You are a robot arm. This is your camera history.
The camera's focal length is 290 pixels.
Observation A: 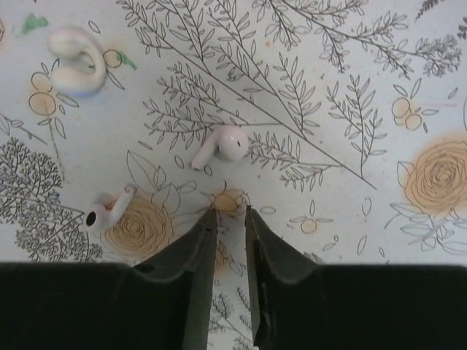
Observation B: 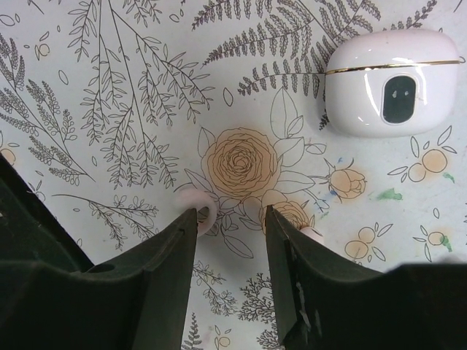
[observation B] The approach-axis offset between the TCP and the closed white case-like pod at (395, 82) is 0.02 m.
